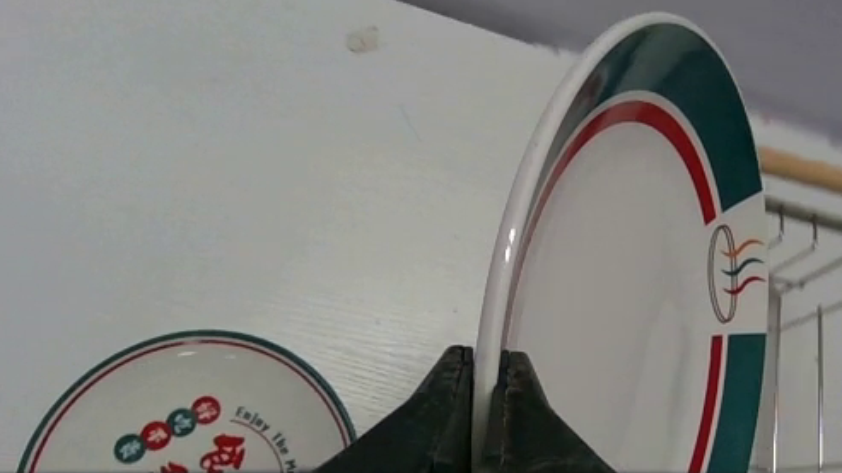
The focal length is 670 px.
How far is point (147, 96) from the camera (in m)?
0.504
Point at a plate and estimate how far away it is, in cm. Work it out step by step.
Position in the image: (212, 402)
Edge pixels: (55, 402), (340, 402)
Size in the image = 340 - 55 = 285 px
Physical size ≈ 17.0 cm
Depth = focal length * physical size / size in the image = 670 * 17.0 / 285 = 40.0 cm
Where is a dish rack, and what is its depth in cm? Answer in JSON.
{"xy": [820, 420], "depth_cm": 52.5}
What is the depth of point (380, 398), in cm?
47.5
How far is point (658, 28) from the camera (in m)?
0.187
